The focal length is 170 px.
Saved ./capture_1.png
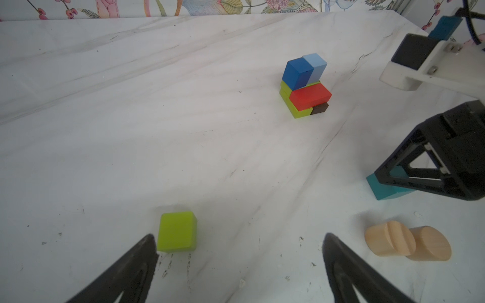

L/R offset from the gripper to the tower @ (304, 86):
right 10.9 centimetres
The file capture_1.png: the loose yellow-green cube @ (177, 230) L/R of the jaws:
left
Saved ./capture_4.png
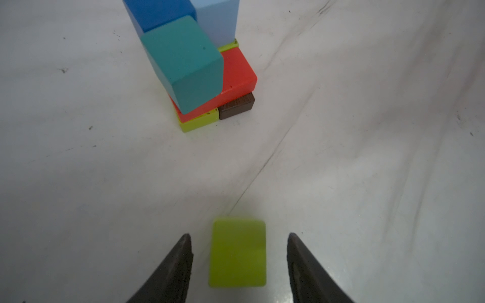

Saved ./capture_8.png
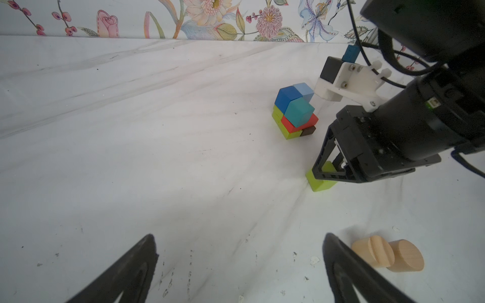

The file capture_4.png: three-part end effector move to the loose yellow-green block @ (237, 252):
left 0.1 centimetres, down 0.4 centimetres and back 0.1 centimetres
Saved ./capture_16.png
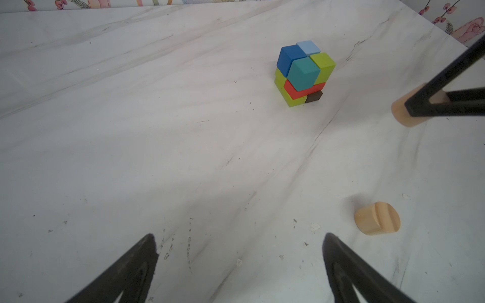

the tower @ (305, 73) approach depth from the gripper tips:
19.4 centimetres
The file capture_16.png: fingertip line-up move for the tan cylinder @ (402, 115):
right 16.0 centimetres and up 3.9 centimetres
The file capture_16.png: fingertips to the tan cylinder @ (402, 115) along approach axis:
9.7 centimetres
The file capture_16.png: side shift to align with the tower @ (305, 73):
right 9.4 centimetres
